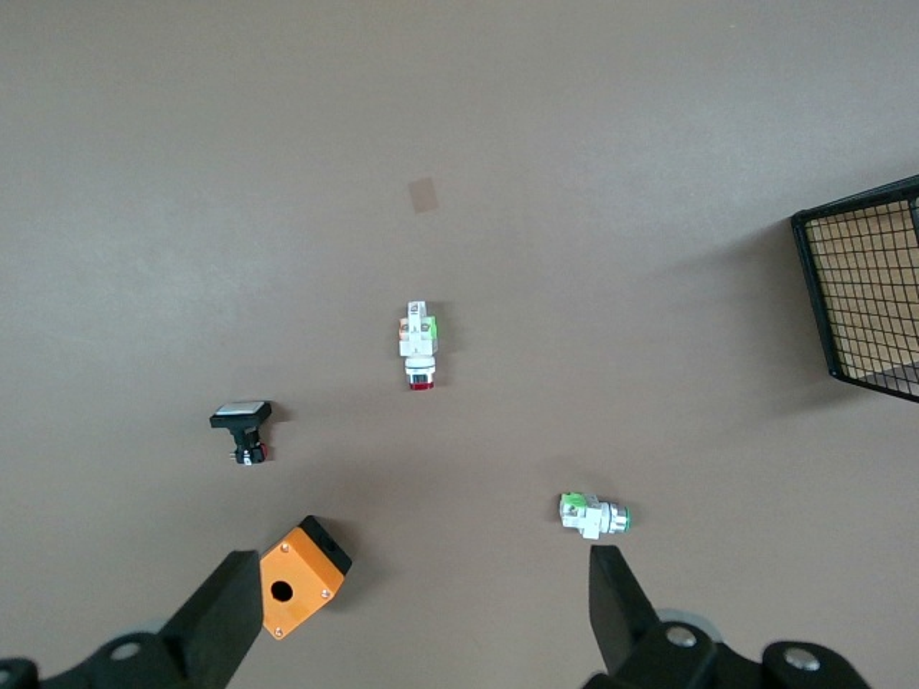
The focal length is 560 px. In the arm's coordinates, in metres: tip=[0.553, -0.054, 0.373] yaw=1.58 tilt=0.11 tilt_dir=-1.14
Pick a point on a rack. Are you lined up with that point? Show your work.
Rack: pixel (866, 289)
Where the gripper would land: (493, 362)
Gap right in the image ≈ 0.302 m
Gap up in the image ≈ 0.069 m
Image right, in the arm's axes = (cos(yaw), sin(yaw)) = (cos(1.58), sin(1.58)) = (-0.009, 1.000)
Image up, in the arm's axes = (-sin(yaw), cos(yaw)) = (-1.000, -0.009)
Move = gap right * image right + gap up * image up = 0.302 * (-0.009, 1.000) + 0.069 * (-1.000, -0.009) = (-0.072, 0.301) m
Target = tip + move = (0.553, -0.054) + (-0.072, 0.301) = (0.481, 0.247) m
Distance to move = sqrt((-0.072)^2 + 0.301^2) = 0.309 m
Lined up (within 0.02 m)? 0.309 >= 0.02, so no
